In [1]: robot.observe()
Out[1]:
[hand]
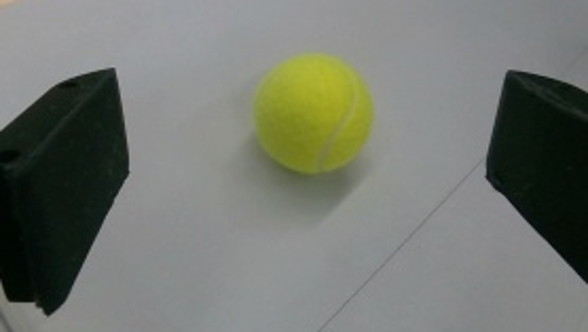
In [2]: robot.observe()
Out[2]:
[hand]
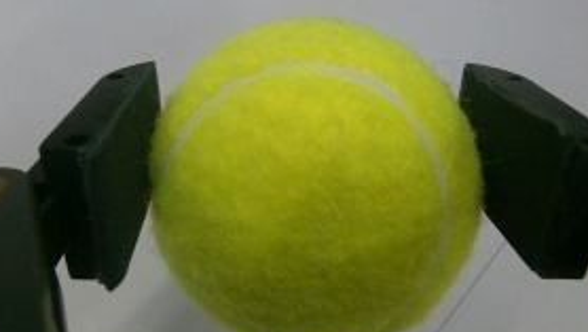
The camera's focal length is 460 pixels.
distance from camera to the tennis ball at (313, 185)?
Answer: Approximately 8.1 centimetres
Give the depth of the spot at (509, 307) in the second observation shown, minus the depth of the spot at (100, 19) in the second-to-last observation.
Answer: -12.4 centimetres
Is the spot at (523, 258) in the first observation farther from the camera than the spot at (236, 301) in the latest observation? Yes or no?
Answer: Yes
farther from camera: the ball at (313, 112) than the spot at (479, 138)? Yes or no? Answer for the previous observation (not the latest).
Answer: No
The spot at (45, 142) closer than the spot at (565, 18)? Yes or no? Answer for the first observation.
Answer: Yes
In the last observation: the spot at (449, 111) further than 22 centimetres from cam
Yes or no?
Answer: No
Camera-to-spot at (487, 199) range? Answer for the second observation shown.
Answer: Approximately 10.2 centimetres
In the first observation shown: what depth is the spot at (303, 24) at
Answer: Approximately 34.3 centimetres
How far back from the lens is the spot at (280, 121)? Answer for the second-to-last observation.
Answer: Approximately 23.2 centimetres
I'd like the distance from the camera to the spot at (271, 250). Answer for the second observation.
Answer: Approximately 8.4 centimetres
